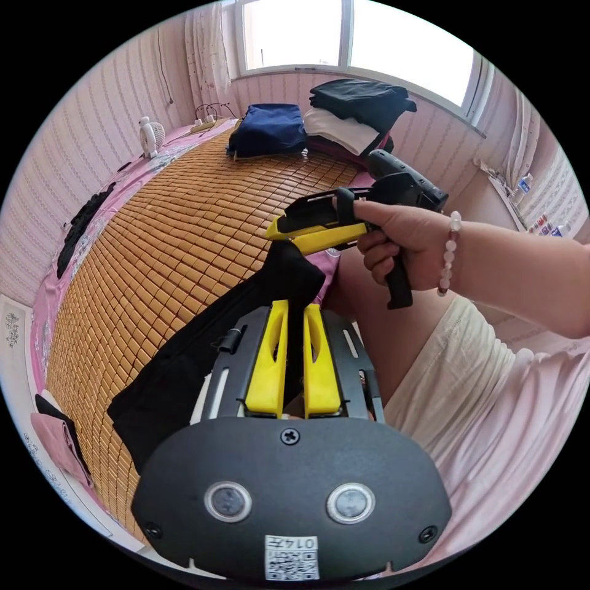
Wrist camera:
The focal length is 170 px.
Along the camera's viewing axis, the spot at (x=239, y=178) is 56.5 cm out.
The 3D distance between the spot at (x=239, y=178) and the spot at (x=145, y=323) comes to 61.1 cm.
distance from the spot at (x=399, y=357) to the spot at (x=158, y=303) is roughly 57.1 cm
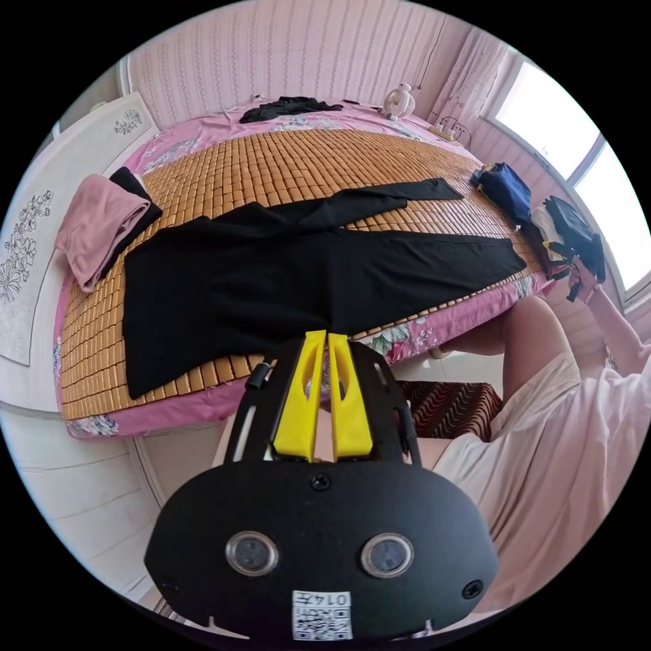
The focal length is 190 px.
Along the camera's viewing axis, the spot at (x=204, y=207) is 41.9 cm out.
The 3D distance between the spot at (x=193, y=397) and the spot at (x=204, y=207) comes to 51.6 cm.
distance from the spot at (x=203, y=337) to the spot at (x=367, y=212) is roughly 48.6 cm
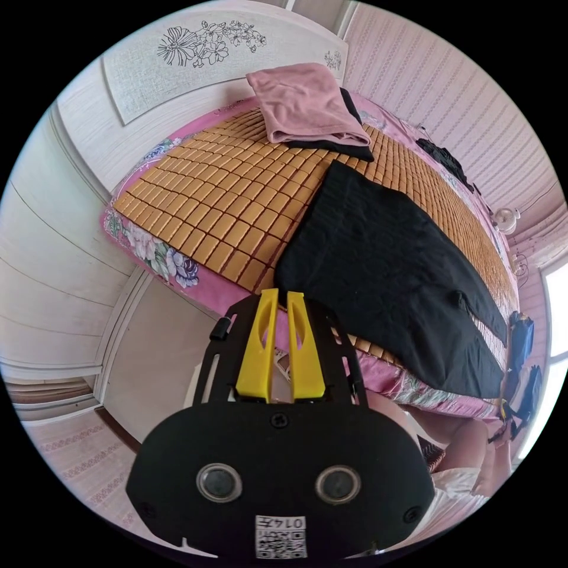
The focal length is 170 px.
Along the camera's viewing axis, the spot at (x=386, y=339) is 26.1 cm out.
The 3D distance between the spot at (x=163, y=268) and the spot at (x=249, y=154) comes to 34.5 cm.
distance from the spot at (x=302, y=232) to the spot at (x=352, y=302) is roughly 14.9 cm
